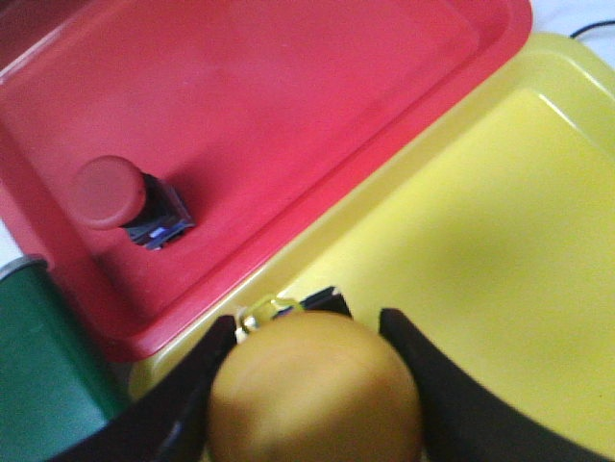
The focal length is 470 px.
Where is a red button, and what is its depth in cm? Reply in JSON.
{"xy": [108, 188], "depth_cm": 24.3}
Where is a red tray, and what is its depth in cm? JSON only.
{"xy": [263, 106], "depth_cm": 31.6}
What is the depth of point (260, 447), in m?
0.08
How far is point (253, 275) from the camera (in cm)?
26.7
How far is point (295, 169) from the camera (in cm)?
30.4
